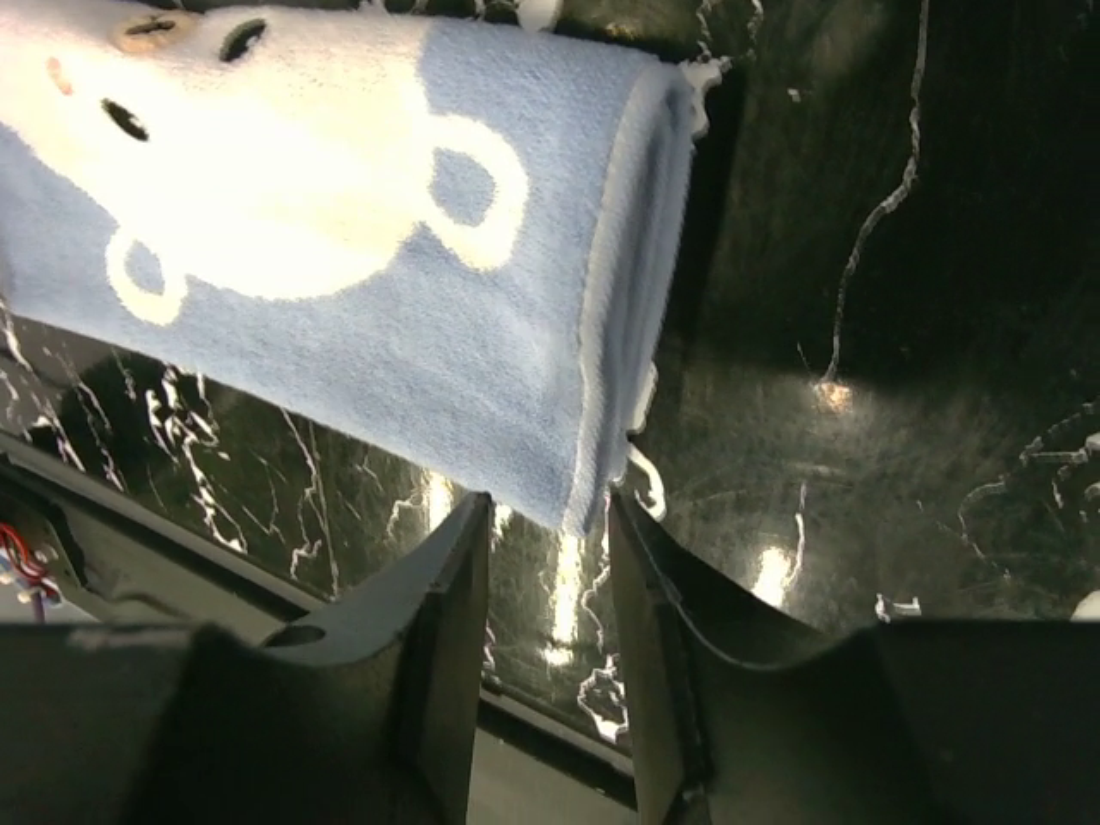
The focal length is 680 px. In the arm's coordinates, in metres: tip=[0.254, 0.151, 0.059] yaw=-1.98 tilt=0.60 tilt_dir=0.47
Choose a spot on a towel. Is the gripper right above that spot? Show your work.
Towel: pixel (399, 227)
Where the gripper would land: (602, 447)
Error right in the picture ≈ -0.056 m
Error up in the picture ≈ 0.050 m
Picture right, in the arm's axes = (cos(yaw), sin(yaw)) = (cos(-1.98), sin(-1.98)) = (-0.398, -0.917)
Picture up, in the arm's axes = (-sin(yaw), cos(yaw)) = (0.917, -0.398)
Move = error right · picture right + error up · picture up = -0.056 · (-0.398, -0.917) + 0.050 · (0.917, -0.398) = (0.068, 0.031) m
Goal = tip + move = (0.254, 0.151) + (0.068, 0.031) = (0.322, 0.182) m
Distance to move = √(0.068² + 0.031²) = 0.075 m
Lined up (within 0.02 m)? 0.075 ≥ 0.02, so no
